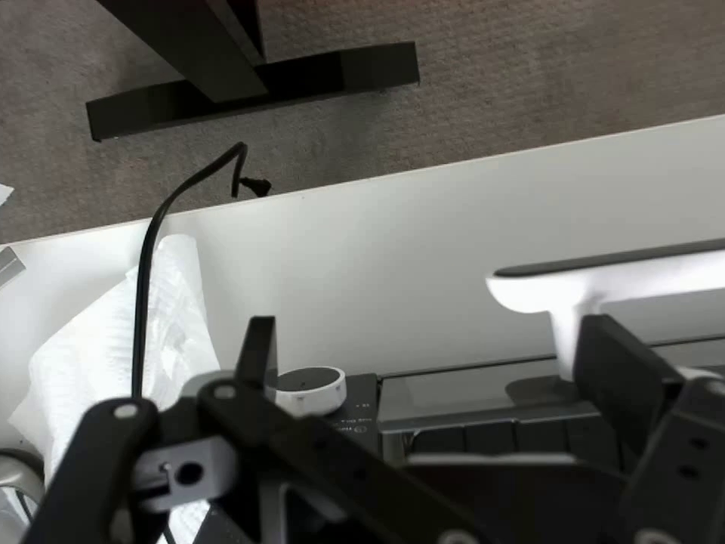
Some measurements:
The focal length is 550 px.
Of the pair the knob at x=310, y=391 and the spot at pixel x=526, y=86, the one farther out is the spot at pixel x=526, y=86.
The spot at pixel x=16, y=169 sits 1157mm from the camera.
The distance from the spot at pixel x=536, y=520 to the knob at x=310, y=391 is 208mm.
